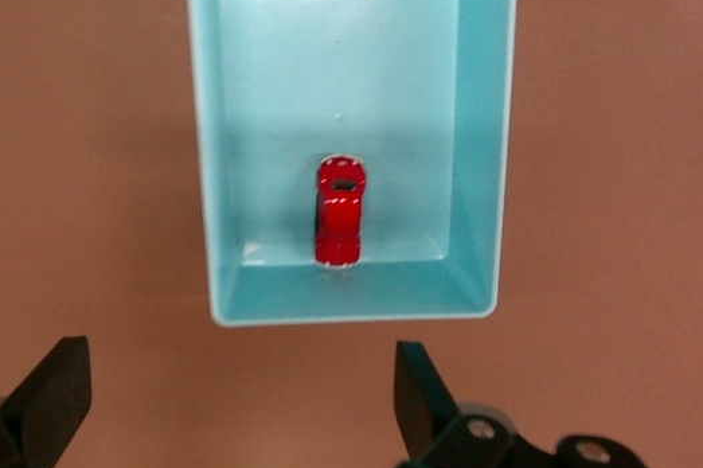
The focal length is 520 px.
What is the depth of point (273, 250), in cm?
53.4
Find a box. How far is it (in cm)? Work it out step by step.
Position in the image: (200, 109)
Edges: (198, 124), (509, 113)
Size in pixels = √((509 - 198)² + (124 - 113)²) = 311 px
Actual size ≈ 24.5 cm
Distance from the camera = focal length · actual size / size in pixels = 520 · 24.5 / 311 = 41.0 cm
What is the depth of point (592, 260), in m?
0.537
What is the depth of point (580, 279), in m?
0.542
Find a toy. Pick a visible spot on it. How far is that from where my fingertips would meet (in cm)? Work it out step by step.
Where the fingertips would meet: at (247, 354), depth ≈ 16.4 cm
Toy: at (342, 210), depth ≈ 46.5 cm
Ahead = object depth - fingertip depth = 46.5 - 16.4 = 30.1 cm
Right of the fingertips ≈ 6.5 cm
Down from the fingertips ≈ -1.9 cm
Straight-line distance = √(ahead² + right² + down²) = √(30.1² + 6.5² + (-1.9)²) = 30.9 cm
